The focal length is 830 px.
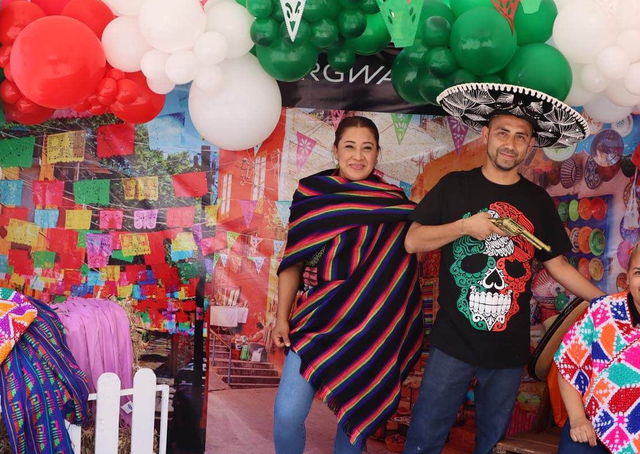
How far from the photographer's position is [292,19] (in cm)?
345

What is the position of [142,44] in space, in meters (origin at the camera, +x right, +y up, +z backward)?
(-0.76, 0.79, -3.68)

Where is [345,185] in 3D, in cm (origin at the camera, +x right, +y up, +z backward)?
(12, 19, -377)

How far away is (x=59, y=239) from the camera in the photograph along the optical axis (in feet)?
14.9

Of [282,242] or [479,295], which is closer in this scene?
[479,295]

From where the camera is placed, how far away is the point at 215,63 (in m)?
3.69

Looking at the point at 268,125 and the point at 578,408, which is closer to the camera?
the point at 578,408

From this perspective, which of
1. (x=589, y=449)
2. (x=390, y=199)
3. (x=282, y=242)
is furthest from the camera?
(x=282, y=242)

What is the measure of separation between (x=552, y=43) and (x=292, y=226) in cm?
142

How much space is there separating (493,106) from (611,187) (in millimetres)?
1118

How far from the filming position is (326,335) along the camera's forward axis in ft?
12.1

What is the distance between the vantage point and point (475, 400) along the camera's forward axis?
3.89m

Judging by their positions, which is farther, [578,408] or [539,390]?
[539,390]

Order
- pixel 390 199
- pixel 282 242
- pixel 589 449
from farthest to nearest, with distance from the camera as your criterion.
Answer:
pixel 282 242 → pixel 390 199 → pixel 589 449

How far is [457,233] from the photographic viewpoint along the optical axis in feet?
11.1

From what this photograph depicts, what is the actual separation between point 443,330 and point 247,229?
138 centimetres

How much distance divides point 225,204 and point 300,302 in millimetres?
829

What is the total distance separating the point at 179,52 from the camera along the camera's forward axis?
3.61 m

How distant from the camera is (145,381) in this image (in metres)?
3.62

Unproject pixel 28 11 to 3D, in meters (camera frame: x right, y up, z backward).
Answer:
(-1.27, 0.94, -3.74)

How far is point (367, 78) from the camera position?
14.2 feet

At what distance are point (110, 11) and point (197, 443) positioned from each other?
7.33ft

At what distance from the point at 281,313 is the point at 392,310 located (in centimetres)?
52
